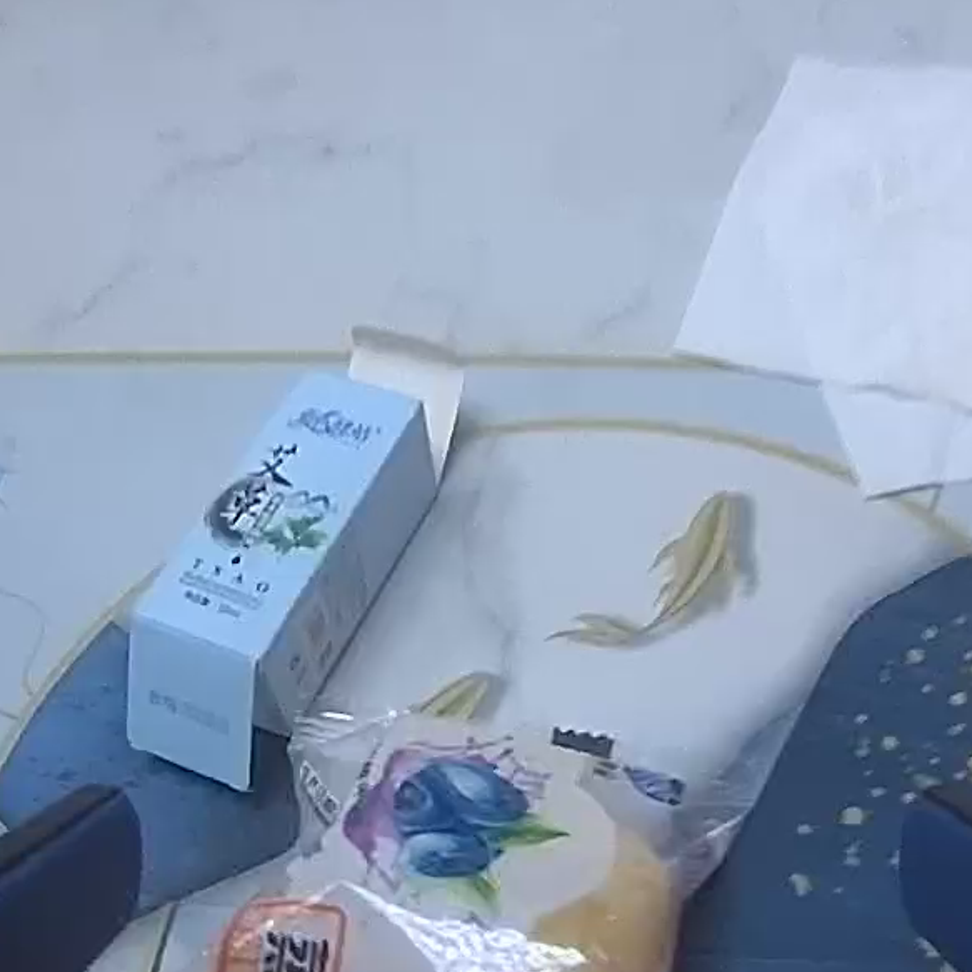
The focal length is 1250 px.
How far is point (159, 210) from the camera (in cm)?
36.0
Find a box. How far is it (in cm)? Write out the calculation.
Location: (289, 554)
Edge pixels: (163, 756), (386, 387)
Apparent size = √((386 − 163)² + (756 − 387)²) = 431 px
Real size ≈ 8.8 cm
Distance = focal length × real size / apparent size = 1250 × 8.8 / 431 = 25.5 cm
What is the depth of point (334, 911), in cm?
15.9
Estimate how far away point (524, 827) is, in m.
0.174
